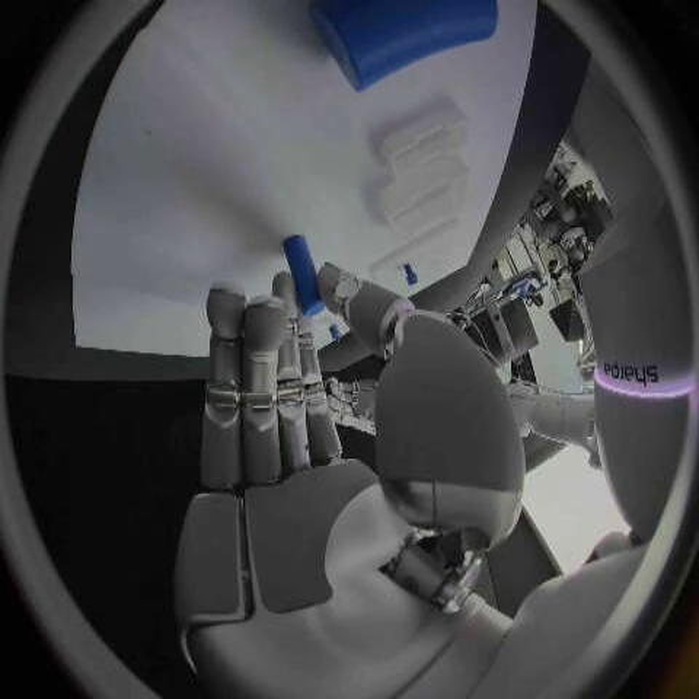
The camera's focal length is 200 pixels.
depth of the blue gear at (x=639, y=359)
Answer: I can't find the blue gear in this picture.
